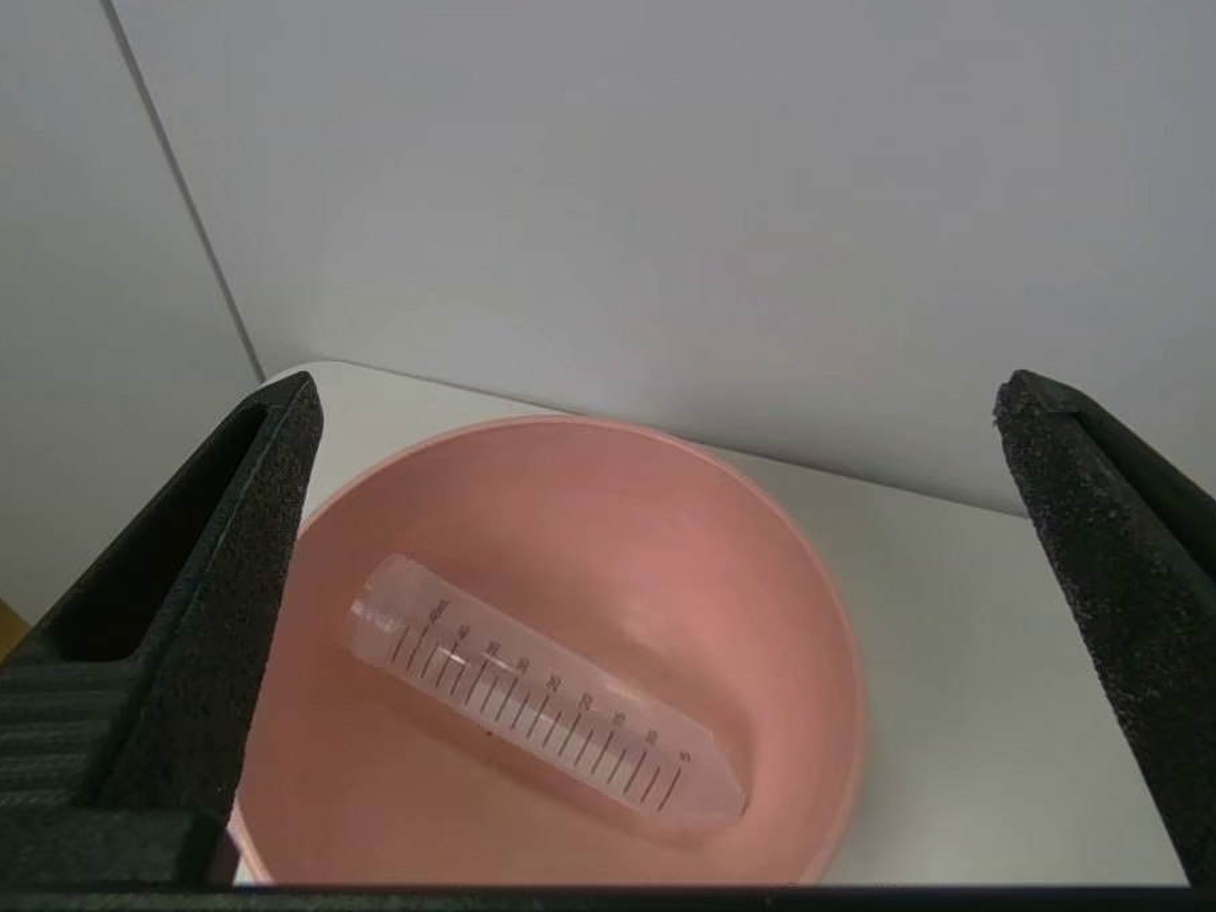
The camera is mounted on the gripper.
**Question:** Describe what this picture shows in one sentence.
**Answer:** A clear plastic tube with graduated markings lies in a pink bowl on a white surface, with a pale wall behind it and two dark gripper fingers at the sides.

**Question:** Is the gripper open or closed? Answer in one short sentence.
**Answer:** The gripper is open.

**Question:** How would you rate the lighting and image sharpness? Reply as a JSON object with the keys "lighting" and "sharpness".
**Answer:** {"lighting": "dim and soft", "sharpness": "slightly soft"}

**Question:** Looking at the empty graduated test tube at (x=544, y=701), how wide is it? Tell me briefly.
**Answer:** 2.9 cm, roughly.

